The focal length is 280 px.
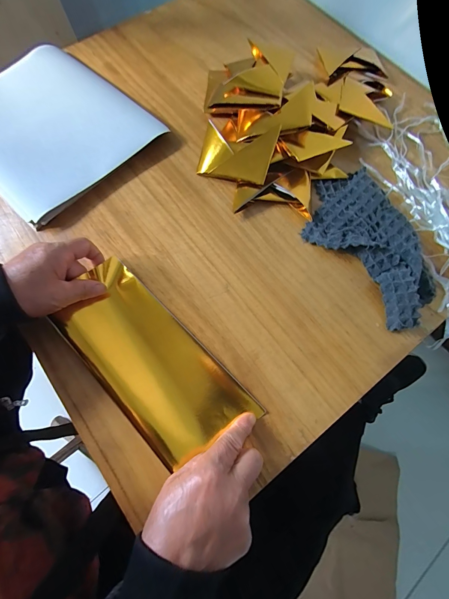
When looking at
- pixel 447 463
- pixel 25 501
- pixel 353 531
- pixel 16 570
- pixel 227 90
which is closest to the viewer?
pixel 16 570

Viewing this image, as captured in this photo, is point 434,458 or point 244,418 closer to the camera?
point 244,418

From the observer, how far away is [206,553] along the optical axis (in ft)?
0.666

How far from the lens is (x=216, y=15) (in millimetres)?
492

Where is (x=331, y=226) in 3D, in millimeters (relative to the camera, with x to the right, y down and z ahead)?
(136, -92, 357)

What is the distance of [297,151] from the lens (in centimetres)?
38.0

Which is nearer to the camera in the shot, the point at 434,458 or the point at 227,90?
the point at 227,90

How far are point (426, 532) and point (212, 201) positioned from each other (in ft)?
2.882

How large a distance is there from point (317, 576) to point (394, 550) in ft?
0.582

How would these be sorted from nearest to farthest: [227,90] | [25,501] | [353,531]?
1. [25,501]
2. [227,90]
3. [353,531]

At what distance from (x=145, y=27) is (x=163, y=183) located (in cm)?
31.9

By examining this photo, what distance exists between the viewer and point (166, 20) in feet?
1.525

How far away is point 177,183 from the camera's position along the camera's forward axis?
14.89 inches

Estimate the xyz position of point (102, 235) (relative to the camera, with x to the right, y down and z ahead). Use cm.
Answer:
(-15.1, -8.0, 35.1)

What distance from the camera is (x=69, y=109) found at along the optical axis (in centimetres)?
39.6

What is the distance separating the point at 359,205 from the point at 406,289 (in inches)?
4.86

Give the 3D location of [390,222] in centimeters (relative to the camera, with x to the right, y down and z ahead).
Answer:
(20.5, -9.6, 34.9)

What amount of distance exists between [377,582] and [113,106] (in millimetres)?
1016

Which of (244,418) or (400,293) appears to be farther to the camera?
(400,293)

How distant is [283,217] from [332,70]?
263 mm

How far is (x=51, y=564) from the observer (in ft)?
0.873

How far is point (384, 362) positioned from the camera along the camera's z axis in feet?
1.005

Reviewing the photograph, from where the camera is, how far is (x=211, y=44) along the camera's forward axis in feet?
1.531
